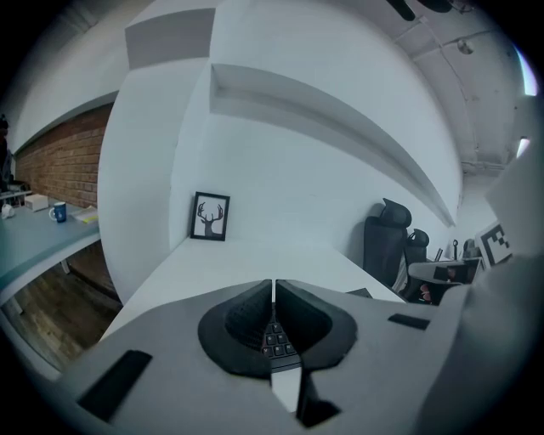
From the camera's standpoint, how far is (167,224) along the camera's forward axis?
0.348m

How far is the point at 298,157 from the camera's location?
1.905 ft

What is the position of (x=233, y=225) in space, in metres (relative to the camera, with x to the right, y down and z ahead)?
(-0.184, 0.043, 0.583)

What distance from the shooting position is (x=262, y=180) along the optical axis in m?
0.570

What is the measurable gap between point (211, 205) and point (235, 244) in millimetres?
201

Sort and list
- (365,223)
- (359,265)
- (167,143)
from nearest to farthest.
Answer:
(167,143), (365,223), (359,265)

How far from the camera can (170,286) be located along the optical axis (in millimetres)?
232

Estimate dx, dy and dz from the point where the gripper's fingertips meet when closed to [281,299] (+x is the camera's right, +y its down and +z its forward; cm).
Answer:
(-0.1, 1.4, -1.7)

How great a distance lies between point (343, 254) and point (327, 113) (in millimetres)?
846

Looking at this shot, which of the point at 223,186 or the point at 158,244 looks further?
the point at 223,186

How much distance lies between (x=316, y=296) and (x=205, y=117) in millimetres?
659

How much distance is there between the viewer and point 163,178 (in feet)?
1.041

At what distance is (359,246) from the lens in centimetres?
79.6

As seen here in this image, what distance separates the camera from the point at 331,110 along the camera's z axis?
1.584ft

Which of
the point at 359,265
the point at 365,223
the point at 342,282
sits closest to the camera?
the point at 342,282

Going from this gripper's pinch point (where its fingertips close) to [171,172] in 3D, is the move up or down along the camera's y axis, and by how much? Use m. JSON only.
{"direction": "up", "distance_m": 0.189}

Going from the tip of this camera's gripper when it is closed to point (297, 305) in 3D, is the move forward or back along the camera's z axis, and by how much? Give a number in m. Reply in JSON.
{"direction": "back", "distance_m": 0.034}

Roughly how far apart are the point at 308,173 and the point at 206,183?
479 mm

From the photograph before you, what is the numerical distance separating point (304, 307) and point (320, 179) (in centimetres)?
65.4

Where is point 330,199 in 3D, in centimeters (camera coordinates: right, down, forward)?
(31.5, -9.5, 66.4)

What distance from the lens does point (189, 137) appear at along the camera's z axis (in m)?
0.358

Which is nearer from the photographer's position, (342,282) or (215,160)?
(342,282)

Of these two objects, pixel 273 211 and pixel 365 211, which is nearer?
pixel 273 211

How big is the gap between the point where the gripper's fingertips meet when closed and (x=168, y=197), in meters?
0.415

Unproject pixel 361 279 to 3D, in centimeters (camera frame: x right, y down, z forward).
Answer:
(36.6, 26.2, 43.4)

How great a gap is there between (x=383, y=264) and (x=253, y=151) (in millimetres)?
1073

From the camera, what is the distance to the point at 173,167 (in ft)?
1.057
